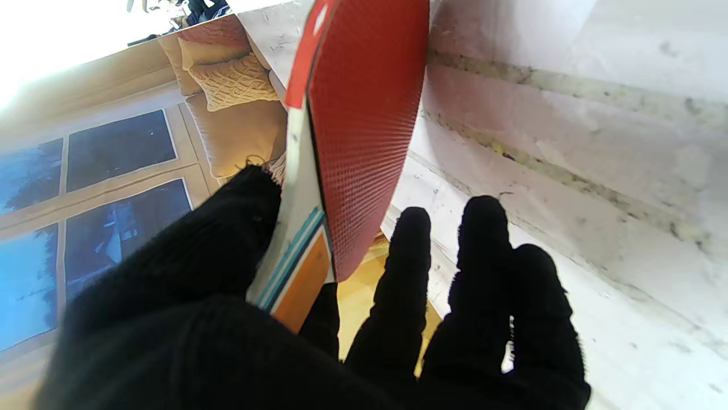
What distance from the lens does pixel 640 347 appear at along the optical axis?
16.0cm

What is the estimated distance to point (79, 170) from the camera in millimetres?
646

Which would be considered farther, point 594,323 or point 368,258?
point 368,258

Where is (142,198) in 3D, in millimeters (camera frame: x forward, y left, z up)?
(599, 427, 19)

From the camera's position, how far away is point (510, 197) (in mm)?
198

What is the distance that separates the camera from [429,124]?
9.48 inches

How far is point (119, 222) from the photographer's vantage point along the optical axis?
56.4cm

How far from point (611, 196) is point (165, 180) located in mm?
710

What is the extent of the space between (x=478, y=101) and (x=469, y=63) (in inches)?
0.86

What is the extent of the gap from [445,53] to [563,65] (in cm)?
7.7

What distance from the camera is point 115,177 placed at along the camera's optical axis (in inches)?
24.98

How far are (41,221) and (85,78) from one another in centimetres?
47.8

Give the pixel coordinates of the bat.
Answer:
(364, 114)

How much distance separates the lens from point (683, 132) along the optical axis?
0.11 metres

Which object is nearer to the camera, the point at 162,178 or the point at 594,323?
the point at 594,323

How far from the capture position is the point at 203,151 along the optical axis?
2.248 feet

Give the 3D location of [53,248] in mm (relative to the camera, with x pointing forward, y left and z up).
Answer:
(530, 535, -70)
